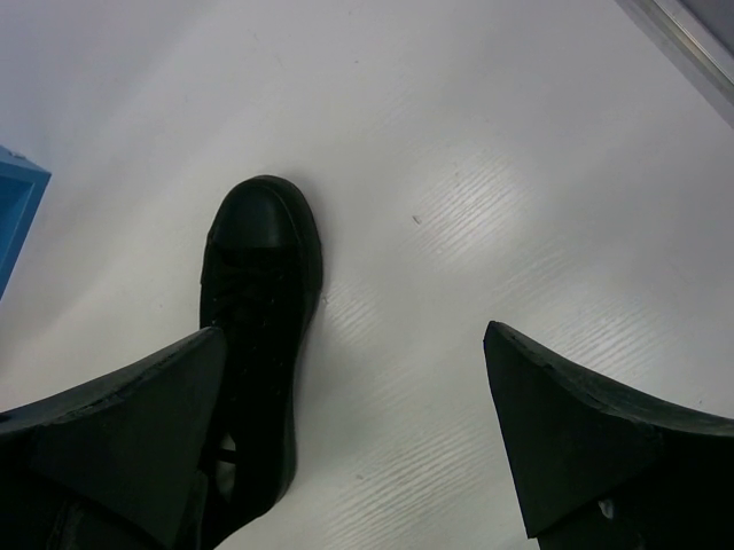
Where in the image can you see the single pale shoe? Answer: I can't answer that: there isn't a single pale shoe in the photo.
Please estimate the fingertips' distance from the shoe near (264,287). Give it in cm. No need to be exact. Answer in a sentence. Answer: From the fingertips, the distance to the shoe near (264,287) comes to 18 cm.
